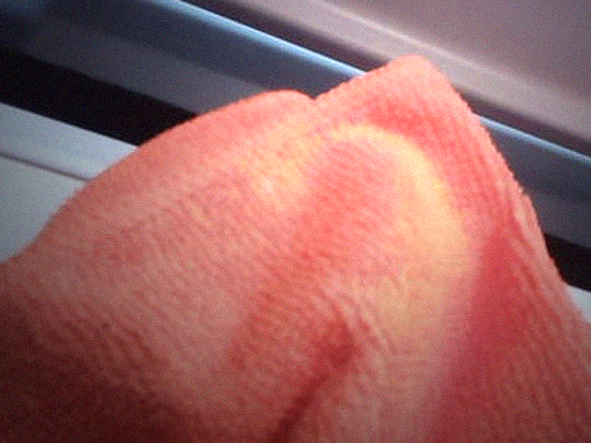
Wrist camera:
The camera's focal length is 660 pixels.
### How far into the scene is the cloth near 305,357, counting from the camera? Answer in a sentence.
The depth of the cloth near 305,357 is 10.1 cm.

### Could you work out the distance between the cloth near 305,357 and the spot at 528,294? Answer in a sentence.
From the cloth near 305,357 to the spot at 528,294 it is 4.0 cm.

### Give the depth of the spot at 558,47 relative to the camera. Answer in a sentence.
Relative to the camera, the spot at 558,47 sits at a depth of 22.8 cm.

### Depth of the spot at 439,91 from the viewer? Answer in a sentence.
The estimated depth of the spot at 439,91 from the camera is 13.1 cm.

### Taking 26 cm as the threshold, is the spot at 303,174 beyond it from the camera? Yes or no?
no

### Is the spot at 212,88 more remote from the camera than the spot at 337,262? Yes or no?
yes

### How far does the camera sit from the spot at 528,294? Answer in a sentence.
The spot at 528,294 lies at roughly 10.8 cm from the camera.

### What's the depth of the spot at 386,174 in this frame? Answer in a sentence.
The camera sees the spot at 386,174 at a depth of 11.8 cm.

